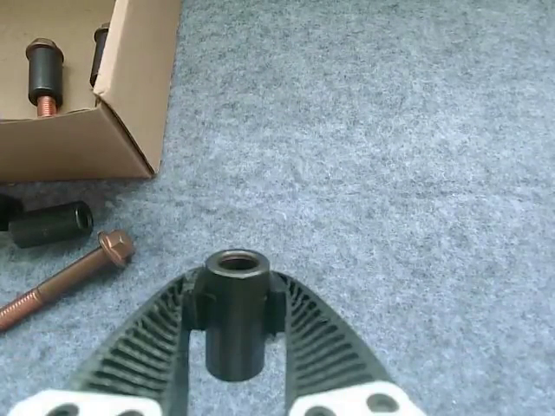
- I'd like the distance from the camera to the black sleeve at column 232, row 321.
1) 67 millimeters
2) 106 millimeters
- 2)
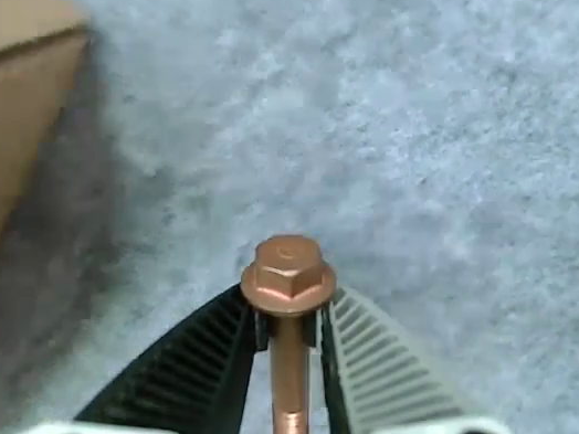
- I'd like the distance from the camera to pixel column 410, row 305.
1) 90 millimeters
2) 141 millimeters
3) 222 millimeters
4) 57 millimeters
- 2)
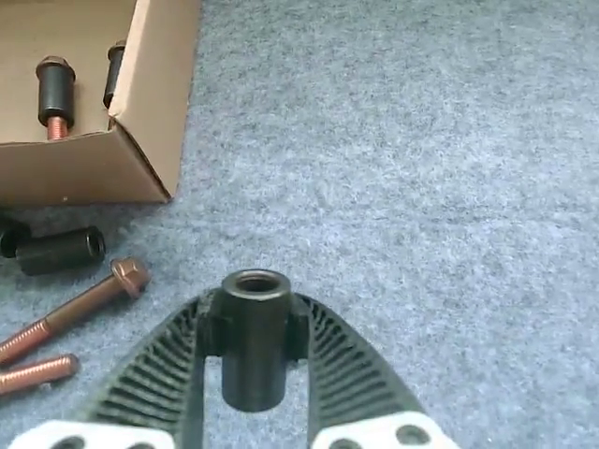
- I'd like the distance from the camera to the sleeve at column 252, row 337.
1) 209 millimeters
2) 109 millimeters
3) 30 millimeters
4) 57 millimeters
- 2)
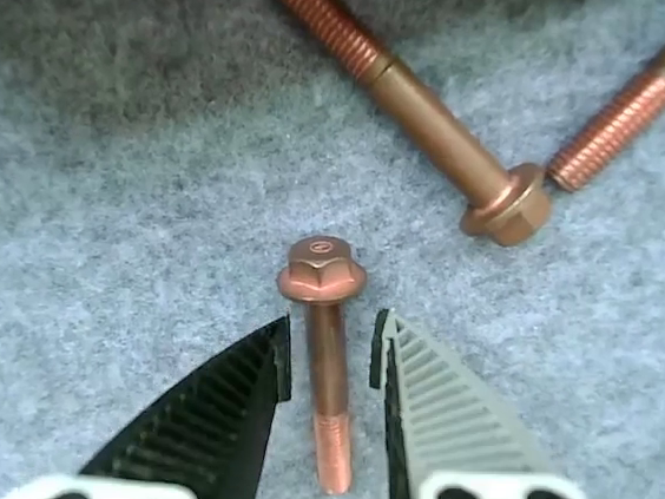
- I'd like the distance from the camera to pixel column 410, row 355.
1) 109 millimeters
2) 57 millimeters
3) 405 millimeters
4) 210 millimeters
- 1)
